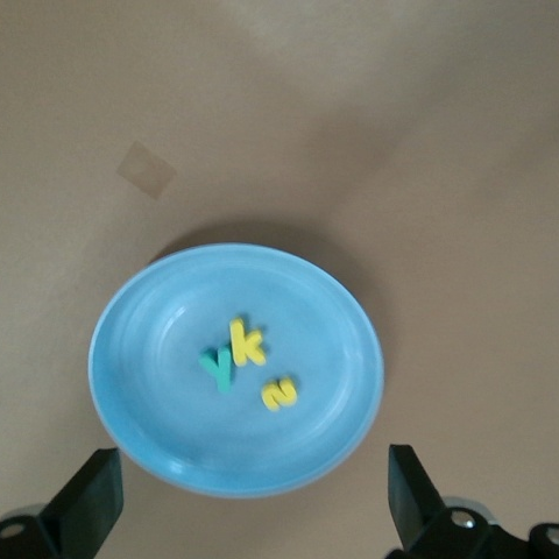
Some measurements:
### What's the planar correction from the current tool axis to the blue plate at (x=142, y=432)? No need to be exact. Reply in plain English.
Aligning the claw with the blue plate at (x=142, y=432) in the gripper frame takes 0.09 meters left and 0.06 meters down.

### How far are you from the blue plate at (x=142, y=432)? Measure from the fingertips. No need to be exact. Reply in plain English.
The blue plate at (x=142, y=432) sits 0.19 meters from the gripper's fingertips.

